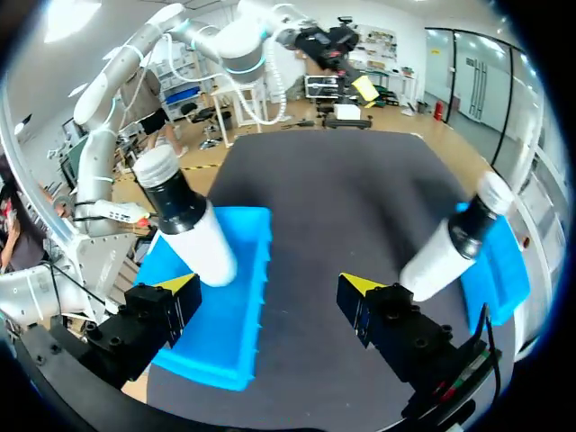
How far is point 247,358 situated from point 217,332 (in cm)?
9.2

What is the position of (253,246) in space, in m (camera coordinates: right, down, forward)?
(-0.038, 0.055, 0.291)

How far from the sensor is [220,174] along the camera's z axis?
0.457 m

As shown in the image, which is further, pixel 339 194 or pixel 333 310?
pixel 339 194

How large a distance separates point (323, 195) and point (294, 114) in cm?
278.4

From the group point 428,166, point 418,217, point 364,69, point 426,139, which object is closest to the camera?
point 418,217

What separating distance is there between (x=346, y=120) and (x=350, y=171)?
209.3 centimetres

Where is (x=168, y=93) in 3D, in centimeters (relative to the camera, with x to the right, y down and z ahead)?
(-242.3, -262.4, 312.2)

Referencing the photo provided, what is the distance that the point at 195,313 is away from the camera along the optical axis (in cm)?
22.3

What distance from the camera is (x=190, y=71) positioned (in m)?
2.790

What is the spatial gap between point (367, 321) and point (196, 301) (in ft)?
0.328

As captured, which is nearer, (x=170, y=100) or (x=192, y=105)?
(x=192, y=105)

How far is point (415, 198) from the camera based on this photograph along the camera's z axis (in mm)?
336

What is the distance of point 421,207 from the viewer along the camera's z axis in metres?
0.318

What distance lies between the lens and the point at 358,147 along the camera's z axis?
486mm

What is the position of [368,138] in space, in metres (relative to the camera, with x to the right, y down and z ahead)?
(0.286, -0.230, 0.521)

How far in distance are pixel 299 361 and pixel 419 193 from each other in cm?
40.6

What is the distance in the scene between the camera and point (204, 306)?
9.12 inches

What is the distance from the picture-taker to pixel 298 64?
2960mm

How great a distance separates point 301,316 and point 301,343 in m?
0.038

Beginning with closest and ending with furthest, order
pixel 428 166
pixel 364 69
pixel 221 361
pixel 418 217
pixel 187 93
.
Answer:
pixel 221 361 < pixel 418 217 < pixel 428 166 < pixel 364 69 < pixel 187 93

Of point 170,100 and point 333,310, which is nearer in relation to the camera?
point 333,310

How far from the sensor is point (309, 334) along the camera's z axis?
202 mm
